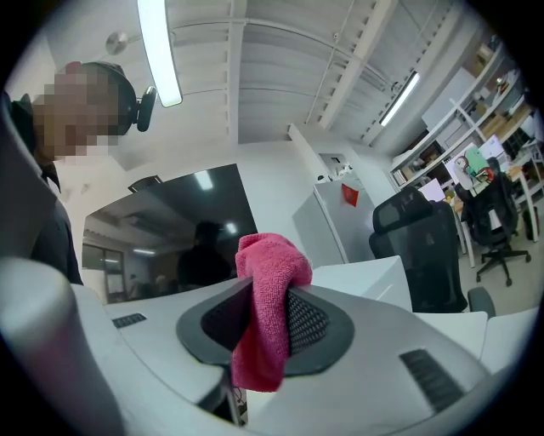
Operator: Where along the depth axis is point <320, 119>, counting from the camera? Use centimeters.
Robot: approximately 179.5cm
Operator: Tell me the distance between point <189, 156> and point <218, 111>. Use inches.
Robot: approximately 27.9in
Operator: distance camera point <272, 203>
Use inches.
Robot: approximately 54.5in
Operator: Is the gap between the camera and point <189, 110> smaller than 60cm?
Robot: no
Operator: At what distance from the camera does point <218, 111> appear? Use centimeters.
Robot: approximately 130.8cm
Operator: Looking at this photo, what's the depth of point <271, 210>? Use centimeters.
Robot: approximately 134.5cm
